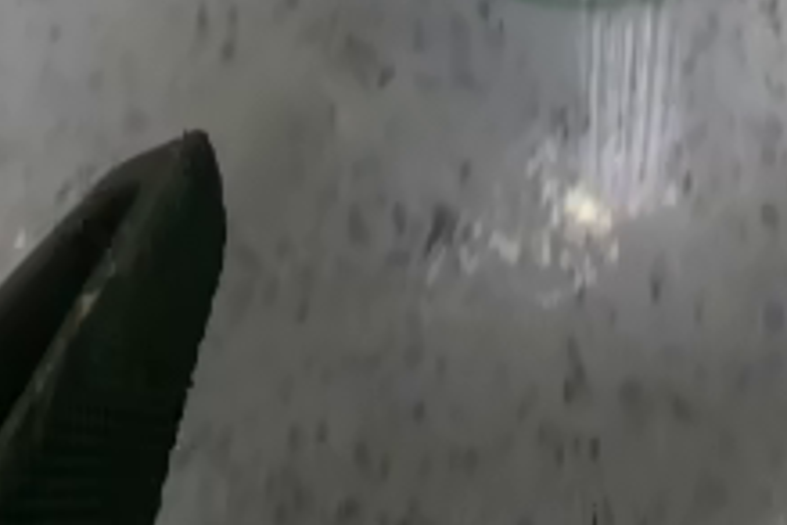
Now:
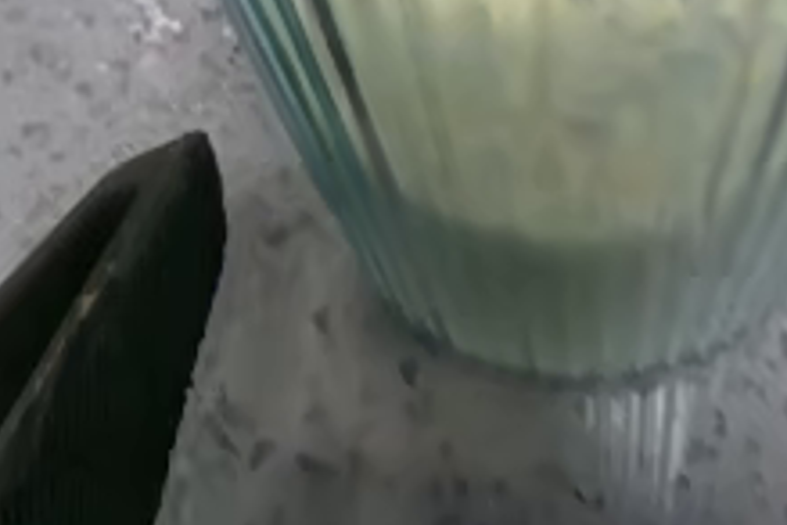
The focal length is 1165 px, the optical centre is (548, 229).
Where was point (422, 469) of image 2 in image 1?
[502, 75]
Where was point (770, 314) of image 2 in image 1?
out of view
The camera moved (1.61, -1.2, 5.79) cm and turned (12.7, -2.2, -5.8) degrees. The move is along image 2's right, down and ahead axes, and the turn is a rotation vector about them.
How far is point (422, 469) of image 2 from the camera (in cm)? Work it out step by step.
Same point in image 1: (502, 75)
Lens distortion: small
Without the rotation = (502, 75) rotated by (-12.7, 2.2, 5.8) degrees = (550, 332)
Disparity in y = 332 − 469 = -137 px
Pixels from centre = 332 − 229 = 103 px
Depth = (focal length × move down − pixels from centre × move ahead) / disparity = (1165 × (-1.2) − 103 × 5.79) / (-137) = (-1398 − 596.37) / (-137) = -1994.37 / (-137) = 14.6 cm
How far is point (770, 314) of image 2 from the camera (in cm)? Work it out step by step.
Same point in image 1: out of view, so can't triangulate
Estimated depth ≈ 15.4 cm
